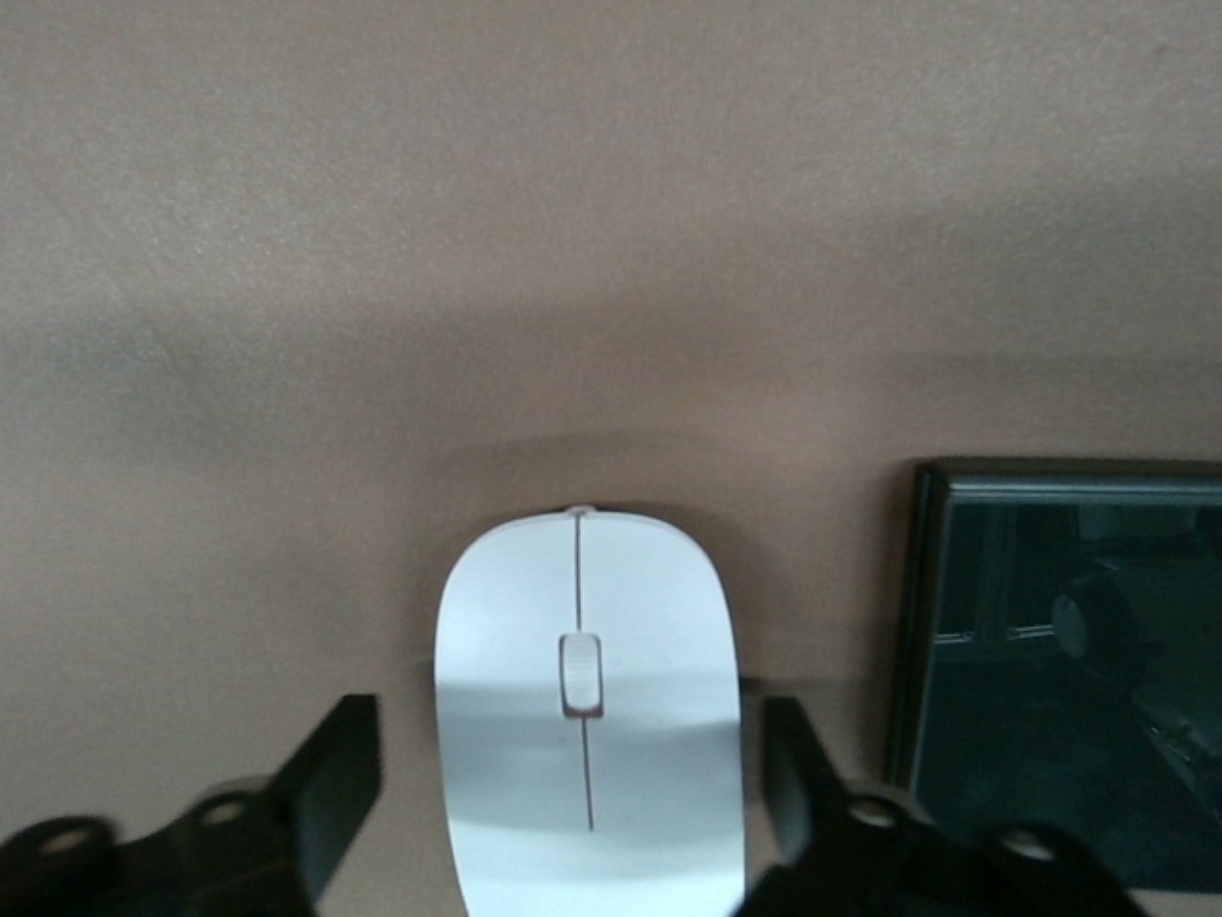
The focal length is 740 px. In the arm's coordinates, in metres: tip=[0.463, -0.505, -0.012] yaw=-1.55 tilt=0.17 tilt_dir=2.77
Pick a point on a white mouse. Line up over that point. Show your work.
White mouse: at (583, 738)
Where the gripper would land: (570, 746)
Offset right in the picture ≈ 0.006 m
Offset up in the picture ≈ 0.019 m
Picture right, in the arm's axes = (cos(yaw), sin(yaw)) = (cos(-1.55), sin(-1.55)) = (0.021, -1.000)
Picture up, in the arm's axes = (-sin(yaw), cos(yaw)) = (1.000, 0.021)
Move = offset right × picture right + offset up × picture up = 0.006 × (0.021, -1.000) + 0.019 × (1.000, 0.021) = (0.019, -0.006) m
Goal = tip + move = (0.463, -0.505) + (0.019, -0.006) = (0.482, -0.511) m
Length of the move = √(0.019² + (-0.006)²) = 0.01992 m
Lined up before the move (within 0.02 m)? 0.01992 < 0.02, so yes
